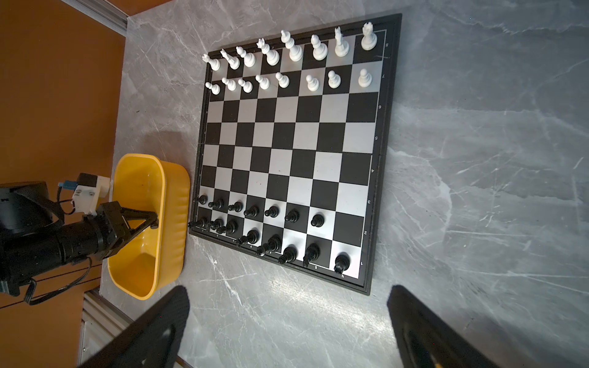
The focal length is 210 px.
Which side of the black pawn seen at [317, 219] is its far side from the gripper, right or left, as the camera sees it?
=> Right
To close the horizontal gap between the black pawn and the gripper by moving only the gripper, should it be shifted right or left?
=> Right
